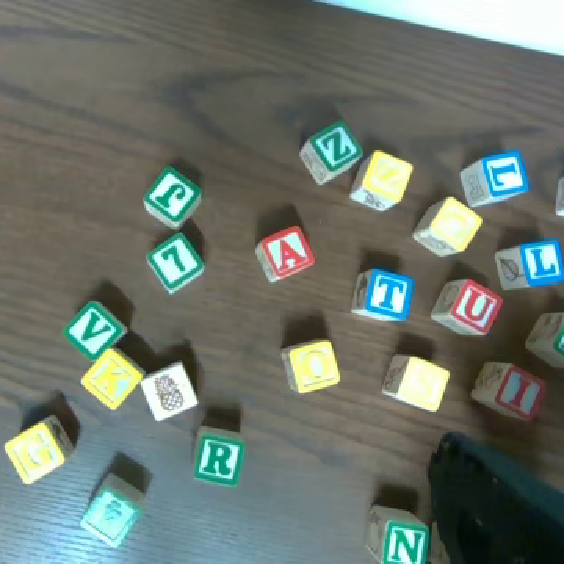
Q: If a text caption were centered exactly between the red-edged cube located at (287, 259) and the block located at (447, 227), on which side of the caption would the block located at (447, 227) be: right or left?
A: right
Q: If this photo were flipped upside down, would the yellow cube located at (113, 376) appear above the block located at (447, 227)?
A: yes
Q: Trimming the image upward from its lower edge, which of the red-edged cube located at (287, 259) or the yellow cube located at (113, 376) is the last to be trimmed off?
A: the red-edged cube
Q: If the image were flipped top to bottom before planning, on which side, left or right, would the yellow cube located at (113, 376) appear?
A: left
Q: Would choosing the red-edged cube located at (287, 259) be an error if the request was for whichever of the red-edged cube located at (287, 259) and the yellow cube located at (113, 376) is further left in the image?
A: yes
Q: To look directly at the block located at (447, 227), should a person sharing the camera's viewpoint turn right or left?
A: right
